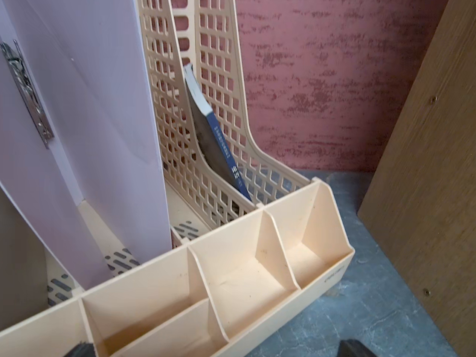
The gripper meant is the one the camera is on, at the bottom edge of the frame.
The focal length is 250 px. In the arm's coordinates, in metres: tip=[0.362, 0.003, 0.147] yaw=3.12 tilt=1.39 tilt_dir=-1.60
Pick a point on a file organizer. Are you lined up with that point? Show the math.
File organizer: pixel (250, 338)
Spot straight below the gripper: below the picture
Gap right in the picture ≈ 0.030 m
Gap up in the picture ≈ 0.061 m
Picture right, in the arm's axes = (cos(yaw), sin(yaw)) = (cos(3.12), sin(3.12)) = (-1.000, 0.022)
Picture up, in the arm's axes = (-sin(yaw), cos(yaw)) = (-0.022, -1.000)
Move = gap right * picture right + gap up * picture up = 0.030 * (-1.000, 0.022) + 0.061 * (-0.022, -1.000) = (-0.031, -0.060) m
Goal = tip + move = (0.362, 0.003) + (-0.031, -0.060) = (0.331, -0.057) m
Distance to move = sqrt((-0.031)^2 + (-0.060)^2) = 0.068 m
Lined up (within 0.02 m)? 0.068 >= 0.02, so no
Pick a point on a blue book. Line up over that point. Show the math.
Blue book: pixel (218, 142)
Spot straight below the gripper: below the picture
Gap right in the picture ≈ 0.001 m
Gap up in the picture ≈ 0.168 m
Picture right, in the arm's axes = (cos(yaw), sin(yaw)) = (cos(3.12), sin(3.12)) = (-1.000, 0.022)
Picture up, in the arm's axes = (-sin(yaw), cos(yaw)) = (-0.022, -1.000)
Move = gap right * picture right + gap up * picture up = 0.001 * (-1.000, 0.022) + 0.168 * (-0.022, -1.000) = (-0.005, -0.168) m
Goal = tip + move = (0.362, 0.003) + (-0.005, -0.168) = (0.357, -0.165) m
Distance to move = sqrt((-0.005)^2 + (-0.168)^2) = 0.168 m
Lined up before moving (within 0.02 m)? 0.168 >= 0.02, so no
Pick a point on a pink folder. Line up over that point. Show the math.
Pink folder: pixel (93, 122)
Spot straight below the gripper: below the picture
Gap right in the picture ≈ -0.110 m
Gap up in the picture ≈ 0.178 m
Picture right, in the arm's axes = (cos(yaw), sin(yaw)) = (cos(3.12), sin(3.12)) = (-1.000, 0.022)
Picture up, in the arm's axes = (-sin(yaw), cos(yaw)) = (-0.022, -1.000)
Move = gap right * picture right + gap up * picture up = -0.110 * (-1.000, 0.022) + 0.178 * (-0.022, -1.000) = (0.106, -0.180) m
Goal = tip + move = (0.362, 0.003) + (0.106, -0.180) = (0.468, -0.177) m
Distance to move = sqrt(0.106^2 + (-0.180)^2) = 0.209 m
Lined up before moving (within 0.02 m)? 0.209 >= 0.02, so no
